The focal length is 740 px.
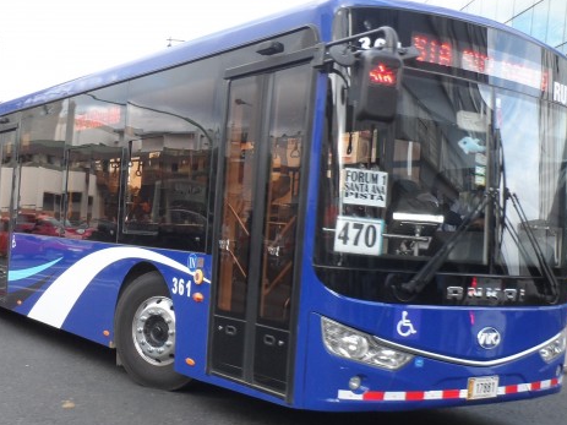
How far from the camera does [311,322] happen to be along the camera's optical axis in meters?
5.01

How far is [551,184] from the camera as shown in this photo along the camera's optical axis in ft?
19.0

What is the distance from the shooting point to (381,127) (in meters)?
5.05

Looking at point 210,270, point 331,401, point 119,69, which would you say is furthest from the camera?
point 119,69

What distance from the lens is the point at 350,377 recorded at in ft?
16.2

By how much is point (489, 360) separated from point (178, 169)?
3142mm

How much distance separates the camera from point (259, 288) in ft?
18.0

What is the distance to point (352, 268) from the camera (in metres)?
4.96

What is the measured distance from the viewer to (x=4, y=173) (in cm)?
1054

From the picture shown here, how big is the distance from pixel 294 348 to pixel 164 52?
3.59 m

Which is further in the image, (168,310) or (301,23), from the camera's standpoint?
(168,310)

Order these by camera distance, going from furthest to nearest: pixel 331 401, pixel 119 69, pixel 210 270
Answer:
pixel 119 69 → pixel 210 270 → pixel 331 401

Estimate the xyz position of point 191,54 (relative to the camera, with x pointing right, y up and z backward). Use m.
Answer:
(-0.85, 1.45, -6.80)

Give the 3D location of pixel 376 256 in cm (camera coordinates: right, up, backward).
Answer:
(63, -30, -499)

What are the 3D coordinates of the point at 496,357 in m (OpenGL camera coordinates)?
(1.54, -1.05, -5.37)

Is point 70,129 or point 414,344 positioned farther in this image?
point 70,129

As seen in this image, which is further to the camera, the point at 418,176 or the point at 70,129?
the point at 70,129

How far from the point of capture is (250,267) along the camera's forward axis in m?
5.58

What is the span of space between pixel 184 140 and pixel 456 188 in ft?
8.43

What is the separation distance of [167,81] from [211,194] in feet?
5.06

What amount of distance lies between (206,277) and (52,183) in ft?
12.6

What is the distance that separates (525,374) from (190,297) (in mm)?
2749

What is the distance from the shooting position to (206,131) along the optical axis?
20.9 ft
